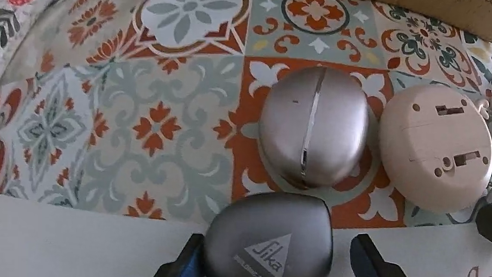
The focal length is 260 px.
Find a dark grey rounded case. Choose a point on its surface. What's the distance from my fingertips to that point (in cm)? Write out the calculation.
Where the fingertips would meet: pixel (279, 240), depth: about 13.1 cm
Dark grey rounded case: pixel (268, 260), depth: about 9.6 cm
Ahead = object depth - fingertip depth = 9.6 - 13.1 = -3.5 cm
Right of the fingertips: about -0.4 cm
Down from the fingertips: about -0.1 cm
Total distance = sqrt(ahead^2 + right^2 + down^2) = sqrt((-3.5)^2 + (-0.4)^2 + (-0.1)^2) = 3.5 cm
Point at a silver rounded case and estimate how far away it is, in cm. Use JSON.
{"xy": [313, 126], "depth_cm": 11.1}
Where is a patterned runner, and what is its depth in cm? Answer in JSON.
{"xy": [180, 94], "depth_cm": 14.1}
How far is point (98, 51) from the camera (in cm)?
14.5
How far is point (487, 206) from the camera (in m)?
0.111
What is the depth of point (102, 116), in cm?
13.4
